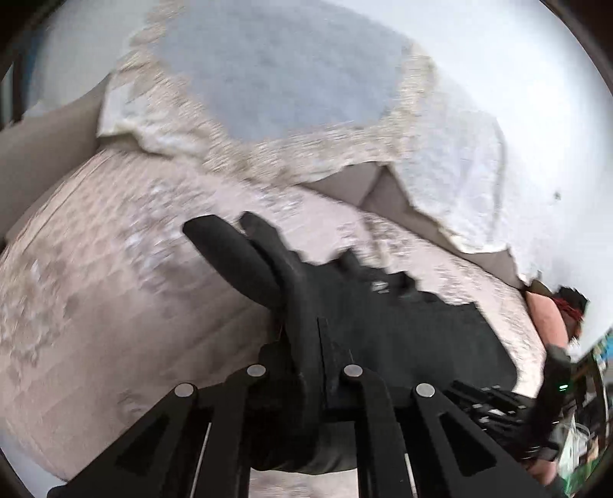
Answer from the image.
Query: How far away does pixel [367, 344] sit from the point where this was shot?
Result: 0.243 meters
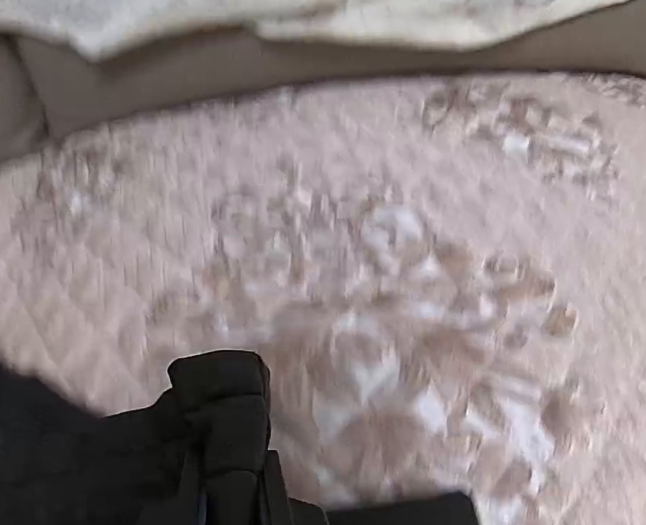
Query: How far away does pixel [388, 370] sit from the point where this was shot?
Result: 0.195 meters
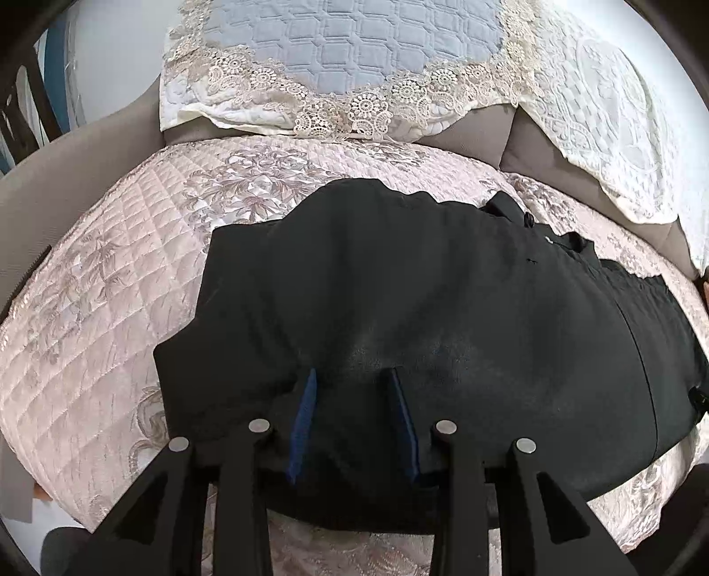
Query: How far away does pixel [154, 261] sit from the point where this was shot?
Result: 0.171 meters
